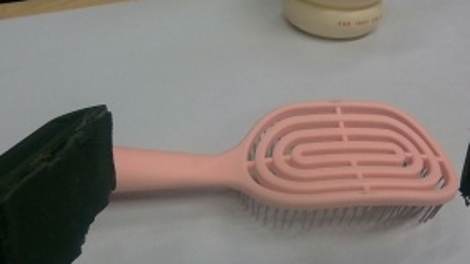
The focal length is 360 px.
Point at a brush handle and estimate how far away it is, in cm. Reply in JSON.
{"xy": [150, 170], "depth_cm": 18.5}
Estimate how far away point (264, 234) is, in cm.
19.0
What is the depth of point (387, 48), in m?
0.346
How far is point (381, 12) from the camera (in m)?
0.354
